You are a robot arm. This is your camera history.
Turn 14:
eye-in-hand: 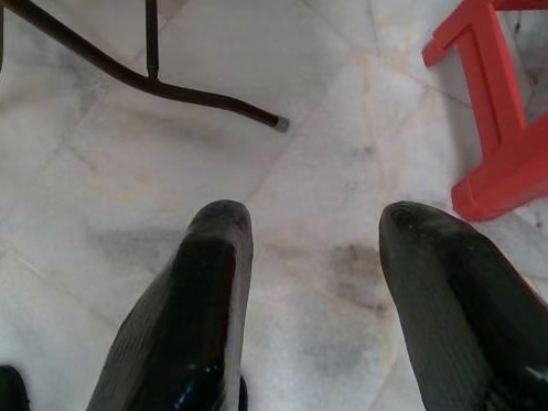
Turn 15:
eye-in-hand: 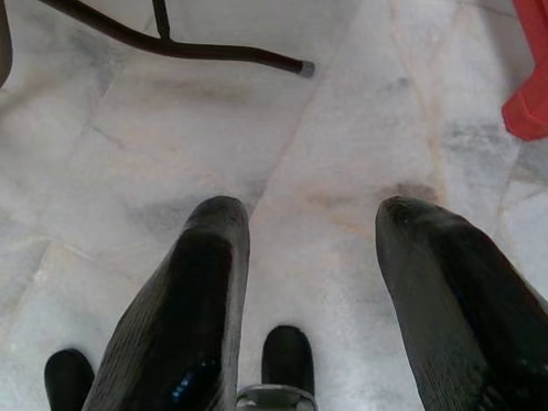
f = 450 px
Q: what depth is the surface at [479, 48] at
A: 73.6 centimeters.
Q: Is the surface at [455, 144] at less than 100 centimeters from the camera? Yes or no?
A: Yes.
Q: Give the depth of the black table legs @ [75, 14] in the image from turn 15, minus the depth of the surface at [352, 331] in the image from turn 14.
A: -19.2 centimeters.
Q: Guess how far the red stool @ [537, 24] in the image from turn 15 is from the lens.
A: 60.4 centimeters.
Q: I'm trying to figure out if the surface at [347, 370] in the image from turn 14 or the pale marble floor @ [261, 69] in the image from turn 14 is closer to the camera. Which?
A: The surface at [347, 370] in the image from turn 14.
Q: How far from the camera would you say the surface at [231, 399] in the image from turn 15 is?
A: 6.7 centimeters.
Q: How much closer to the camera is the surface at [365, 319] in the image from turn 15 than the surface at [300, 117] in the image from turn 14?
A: 14.4 centimeters.
